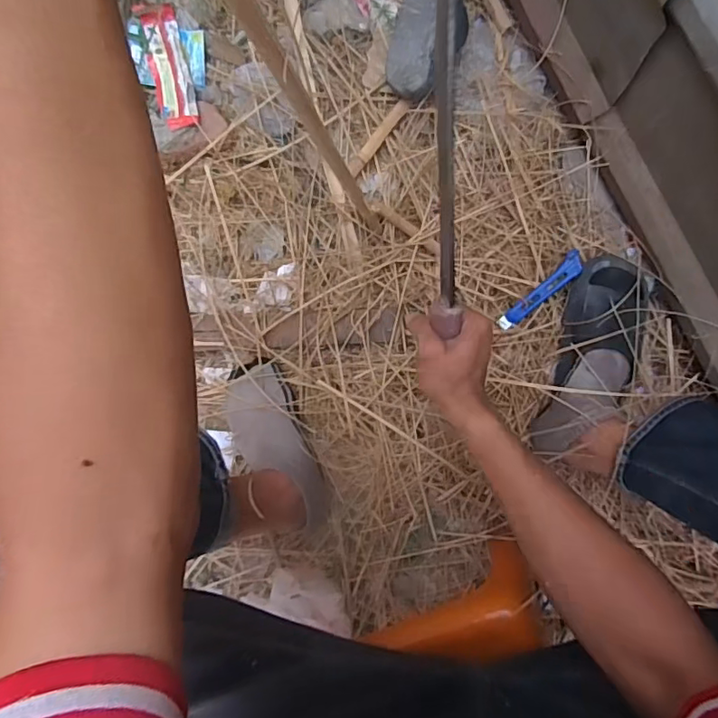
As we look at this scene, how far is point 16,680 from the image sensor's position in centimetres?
21.1

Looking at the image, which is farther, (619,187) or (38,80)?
(619,187)

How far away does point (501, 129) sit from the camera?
0.757m

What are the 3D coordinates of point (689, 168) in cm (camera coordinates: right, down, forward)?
(43.0, -24.8, 59.9)

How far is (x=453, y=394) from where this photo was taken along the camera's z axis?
0.482 m

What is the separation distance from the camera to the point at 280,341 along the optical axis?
0.790m

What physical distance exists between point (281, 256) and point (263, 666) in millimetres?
556

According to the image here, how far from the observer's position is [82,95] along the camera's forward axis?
0.167m

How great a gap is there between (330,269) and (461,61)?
402 millimetres

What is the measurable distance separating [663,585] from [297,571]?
1.730 ft

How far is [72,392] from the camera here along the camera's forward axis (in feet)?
0.679

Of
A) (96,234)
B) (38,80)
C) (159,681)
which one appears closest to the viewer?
(38,80)

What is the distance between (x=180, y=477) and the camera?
0.254 metres

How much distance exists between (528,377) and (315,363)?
320 mm

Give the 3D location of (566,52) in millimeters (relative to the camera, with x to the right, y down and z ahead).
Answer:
(302, -446, 675)

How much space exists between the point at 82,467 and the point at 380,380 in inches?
21.13

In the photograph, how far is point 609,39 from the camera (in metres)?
0.606

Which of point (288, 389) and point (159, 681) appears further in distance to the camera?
point (288, 389)

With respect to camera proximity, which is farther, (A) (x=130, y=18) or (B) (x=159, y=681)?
(A) (x=130, y=18)

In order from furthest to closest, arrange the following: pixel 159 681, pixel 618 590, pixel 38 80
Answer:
1. pixel 618 590
2. pixel 159 681
3. pixel 38 80

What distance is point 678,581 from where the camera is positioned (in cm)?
71.6

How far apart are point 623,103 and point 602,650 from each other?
65.1cm

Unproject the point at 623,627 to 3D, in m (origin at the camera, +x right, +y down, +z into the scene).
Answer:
(0.195, 0.192, 0.377)
